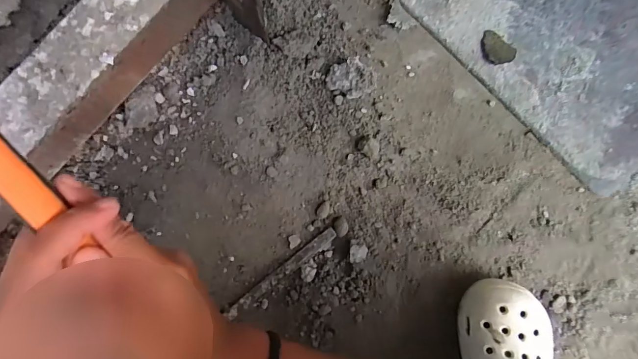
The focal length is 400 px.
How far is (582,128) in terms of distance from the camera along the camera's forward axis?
197 millimetres

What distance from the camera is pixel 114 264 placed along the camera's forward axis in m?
0.22

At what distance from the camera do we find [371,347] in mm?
493

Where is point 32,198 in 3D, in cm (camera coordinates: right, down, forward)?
(-14.6, 1.0, 20.0)

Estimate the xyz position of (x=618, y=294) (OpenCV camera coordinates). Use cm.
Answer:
(38.1, 14.7, 51.2)

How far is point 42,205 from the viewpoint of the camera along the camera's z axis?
20.3 centimetres

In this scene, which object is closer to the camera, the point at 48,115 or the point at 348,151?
the point at 48,115

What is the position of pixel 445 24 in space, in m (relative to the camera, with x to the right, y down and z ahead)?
(0.069, -0.084, 0.215)

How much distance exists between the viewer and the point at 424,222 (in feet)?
1.67

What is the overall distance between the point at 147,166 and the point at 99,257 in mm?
323

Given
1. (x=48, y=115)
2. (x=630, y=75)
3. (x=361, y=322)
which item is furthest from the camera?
(x=361, y=322)

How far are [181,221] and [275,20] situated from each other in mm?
287

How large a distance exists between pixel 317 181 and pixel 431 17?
0.31 meters

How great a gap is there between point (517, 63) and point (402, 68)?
355mm

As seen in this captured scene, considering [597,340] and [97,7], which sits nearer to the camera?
[97,7]

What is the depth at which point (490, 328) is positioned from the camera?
445mm

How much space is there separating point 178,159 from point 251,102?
0.400 feet

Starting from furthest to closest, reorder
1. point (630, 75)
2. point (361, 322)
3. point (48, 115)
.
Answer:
point (361, 322) → point (48, 115) → point (630, 75)

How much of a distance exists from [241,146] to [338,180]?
0.13 meters

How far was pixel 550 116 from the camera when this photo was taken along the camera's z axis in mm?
199

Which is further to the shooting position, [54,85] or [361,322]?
[361,322]

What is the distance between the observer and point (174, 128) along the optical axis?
20.56 inches

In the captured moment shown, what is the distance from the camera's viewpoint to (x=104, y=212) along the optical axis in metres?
0.21
